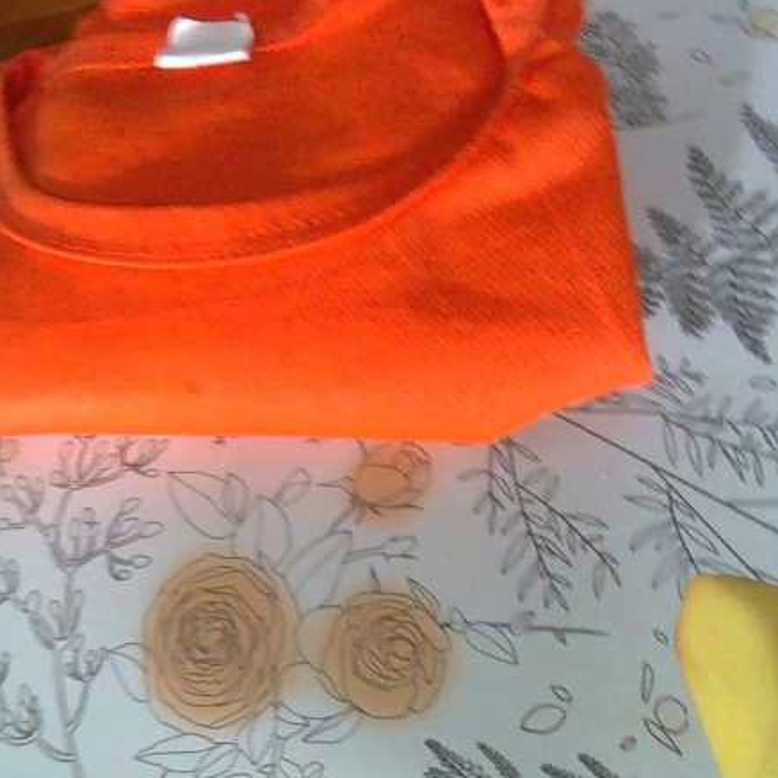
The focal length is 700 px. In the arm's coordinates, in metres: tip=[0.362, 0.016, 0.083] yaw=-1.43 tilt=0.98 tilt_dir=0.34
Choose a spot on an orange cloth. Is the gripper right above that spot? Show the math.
Orange cloth: pixel (351, 232)
Spot straight below the gripper: (413, 663)
Gap right in the picture ~ 0.000 m
Gap up in the picture ~ 0.085 m
Picture right, in the arm's axes = (cos(yaw), sin(yaw)) = (cos(-1.43), sin(-1.43)) = (0.140, -0.990)
Picture up, in the arm's axes = (-sin(yaw), cos(yaw)) = (0.990, 0.140)
Move = gap right * picture right + gap up * picture up = 0.000 * (0.140, -0.990) + 0.085 * (0.990, 0.140) = (0.084, 0.012) m
Target = tip + move = (0.362, 0.016) + (0.084, 0.012) = (0.446, 0.028) m
Length of the move = sqrt(0.084**2 + 0.012**2) = 0.085 m
Lined up (within 0.02 m)? 0.085 >= 0.02, so no
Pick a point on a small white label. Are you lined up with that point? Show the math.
Small white label: pixel (196, 43)
Spot straight below the gripper: (413, 663)
Gap right in the picture ~ -0.039 m
Gap up in the picture ~ 0.151 m
Picture right, in the arm's axes = (cos(yaw), sin(yaw)) = (cos(-1.43), sin(-1.43)) = (0.140, -0.990)
Picture up, in the arm's axes = (-sin(yaw), cos(yaw)) = (0.990, 0.140)
Move = gap right * picture right + gap up * picture up = -0.039 * (0.140, -0.990) + 0.151 * (0.990, 0.140) = (0.144, 0.060) m
Target = tip + move = (0.362, 0.016) + (0.144, 0.060) = (0.506, 0.076) m
Length of the move = sqrt(0.144**2 + 0.060**2) = 0.156 m
Lined up (within 0.02 m)? 0.156 >= 0.02, so no
